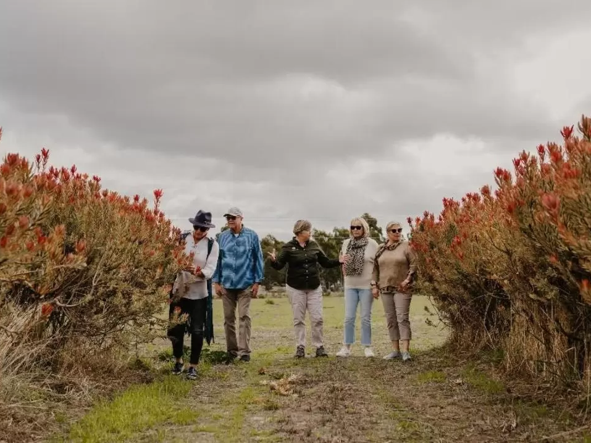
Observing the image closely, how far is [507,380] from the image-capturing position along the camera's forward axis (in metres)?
6.97

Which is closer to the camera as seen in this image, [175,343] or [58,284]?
[58,284]

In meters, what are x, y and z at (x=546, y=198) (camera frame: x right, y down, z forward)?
(1.69, -0.16, 4.16)

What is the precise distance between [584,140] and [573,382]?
2267 millimetres

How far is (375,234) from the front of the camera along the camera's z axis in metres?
61.5

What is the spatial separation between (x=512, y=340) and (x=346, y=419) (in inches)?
108

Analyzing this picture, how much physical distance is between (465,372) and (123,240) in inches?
176

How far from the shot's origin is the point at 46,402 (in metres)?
5.90

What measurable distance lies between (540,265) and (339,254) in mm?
5154

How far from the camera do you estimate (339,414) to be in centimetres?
581

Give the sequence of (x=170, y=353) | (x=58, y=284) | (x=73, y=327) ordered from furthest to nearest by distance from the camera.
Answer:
(x=170, y=353), (x=73, y=327), (x=58, y=284)

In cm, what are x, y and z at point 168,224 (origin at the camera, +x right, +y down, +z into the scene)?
(-180, 5, 865)

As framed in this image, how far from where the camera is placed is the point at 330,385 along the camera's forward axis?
7.23 metres

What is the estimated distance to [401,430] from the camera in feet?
17.1

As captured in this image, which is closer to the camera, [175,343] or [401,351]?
[175,343]

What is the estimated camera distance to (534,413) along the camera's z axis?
18.1 feet

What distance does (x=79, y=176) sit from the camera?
24.5ft

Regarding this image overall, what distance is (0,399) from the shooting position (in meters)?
5.39

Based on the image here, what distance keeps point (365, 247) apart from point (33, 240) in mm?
6417

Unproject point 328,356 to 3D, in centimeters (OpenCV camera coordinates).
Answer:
(56, 227, 1027)

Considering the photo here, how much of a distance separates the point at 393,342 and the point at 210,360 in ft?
9.57

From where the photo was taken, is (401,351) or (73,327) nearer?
(73,327)

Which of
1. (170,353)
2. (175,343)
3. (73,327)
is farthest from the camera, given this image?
(170,353)
